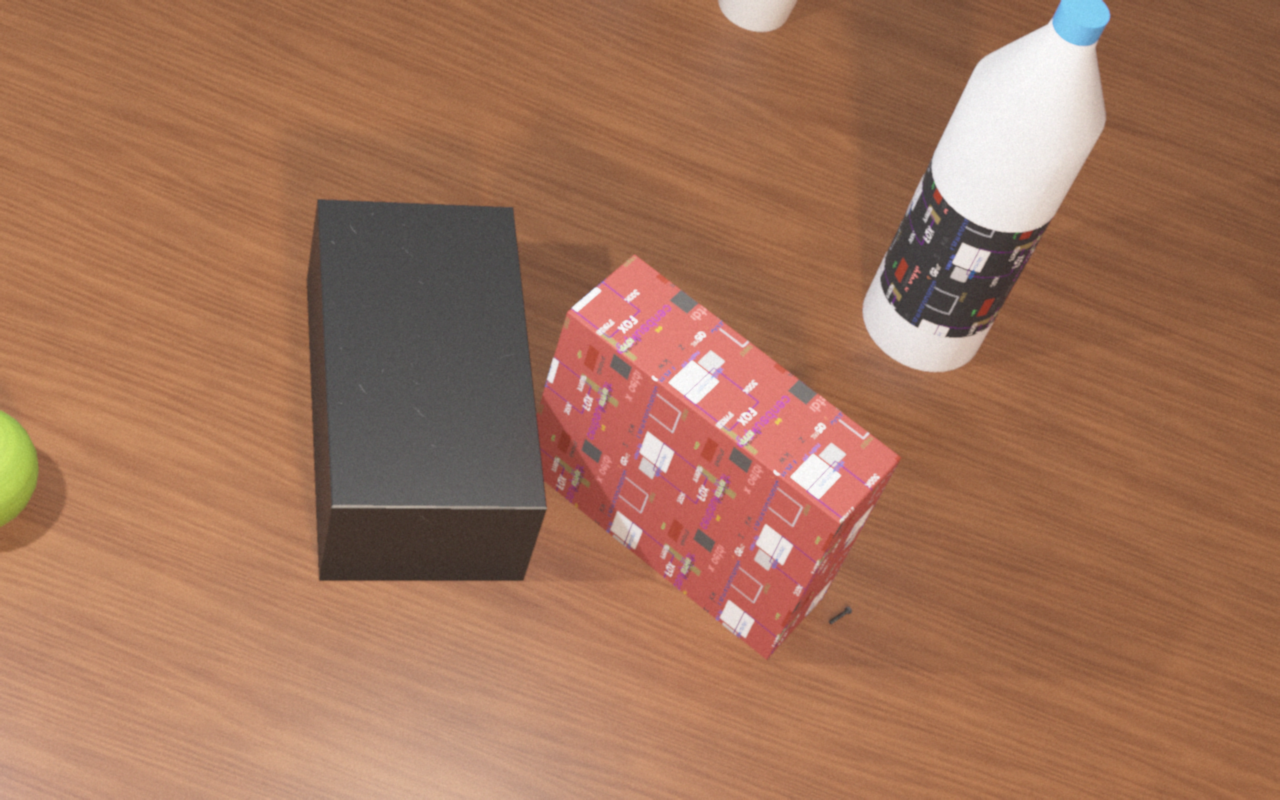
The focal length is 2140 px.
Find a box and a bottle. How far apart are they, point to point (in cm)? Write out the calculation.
Box: pixel (421, 394), depth ≈ 128.8 cm
Bottle: pixel (990, 192), depth ≈ 134.7 cm
Difference across the image ≈ 37.5 cm
Depth difference = 134.7 − 128.8 = 5.9 cm
Distance = √(difference across the image² + depth difference²) = √(37.5² + 5.9²) = 38.0 cm
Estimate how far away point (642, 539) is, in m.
1.341
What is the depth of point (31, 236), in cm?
140.1
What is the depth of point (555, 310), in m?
1.457
